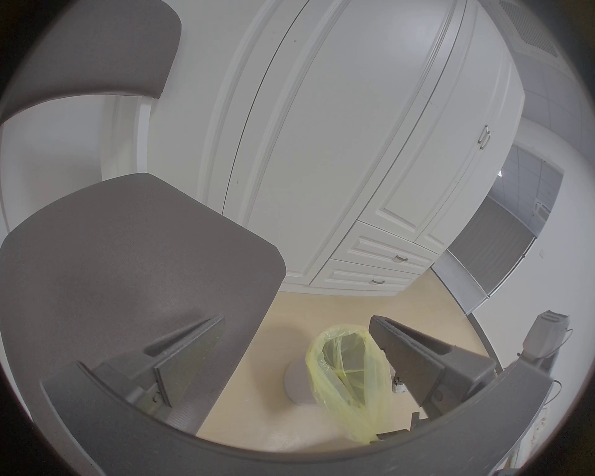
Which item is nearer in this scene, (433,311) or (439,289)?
(433,311)

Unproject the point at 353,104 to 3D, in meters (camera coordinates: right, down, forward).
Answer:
(0.130, -0.310, 0.292)

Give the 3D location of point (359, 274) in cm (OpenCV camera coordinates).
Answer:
(29.9, 17.2, 72.8)

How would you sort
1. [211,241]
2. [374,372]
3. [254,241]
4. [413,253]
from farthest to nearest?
[413,253], [374,372], [254,241], [211,241]

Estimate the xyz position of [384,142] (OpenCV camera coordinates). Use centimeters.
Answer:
(23.3, -25.9, 35.8)

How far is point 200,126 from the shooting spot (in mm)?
269

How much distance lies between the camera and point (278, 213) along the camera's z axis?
1.475 ft

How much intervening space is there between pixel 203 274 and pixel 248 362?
18.52 inches

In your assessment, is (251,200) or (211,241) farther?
(251,200)

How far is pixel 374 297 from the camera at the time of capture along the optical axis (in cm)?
95.9

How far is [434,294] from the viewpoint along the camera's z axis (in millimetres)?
1415

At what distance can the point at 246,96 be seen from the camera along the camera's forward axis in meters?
0.253

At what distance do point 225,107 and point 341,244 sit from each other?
526 millimetres

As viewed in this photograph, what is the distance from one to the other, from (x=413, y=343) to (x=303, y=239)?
479 mm

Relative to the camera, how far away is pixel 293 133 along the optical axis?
321 millimetres

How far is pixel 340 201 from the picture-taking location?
458mm

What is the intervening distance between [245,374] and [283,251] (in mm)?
428

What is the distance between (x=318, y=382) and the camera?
0.261 meters

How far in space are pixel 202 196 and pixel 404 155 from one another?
58.1 centimetres

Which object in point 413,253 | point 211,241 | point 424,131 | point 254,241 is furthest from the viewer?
point 413,253

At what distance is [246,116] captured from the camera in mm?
280

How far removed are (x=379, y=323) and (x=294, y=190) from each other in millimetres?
381

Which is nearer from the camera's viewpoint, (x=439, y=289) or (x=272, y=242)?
(x=272, y=242)
